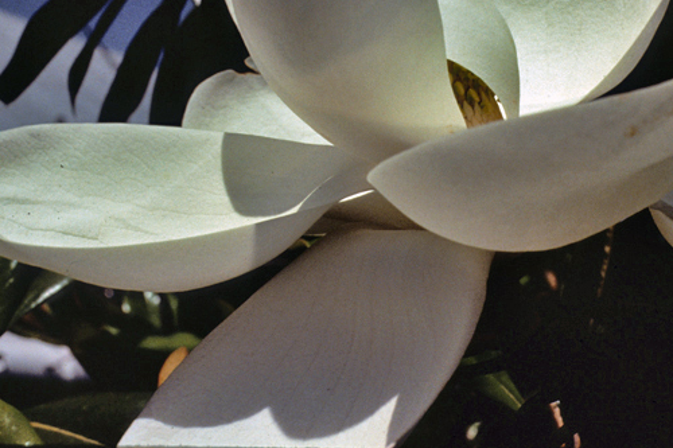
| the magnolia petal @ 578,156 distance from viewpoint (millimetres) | 225 |
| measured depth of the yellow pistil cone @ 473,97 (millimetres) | 315 |
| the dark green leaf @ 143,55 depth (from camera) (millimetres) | 464 |
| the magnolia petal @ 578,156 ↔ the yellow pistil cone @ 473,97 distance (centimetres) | 9.3 |
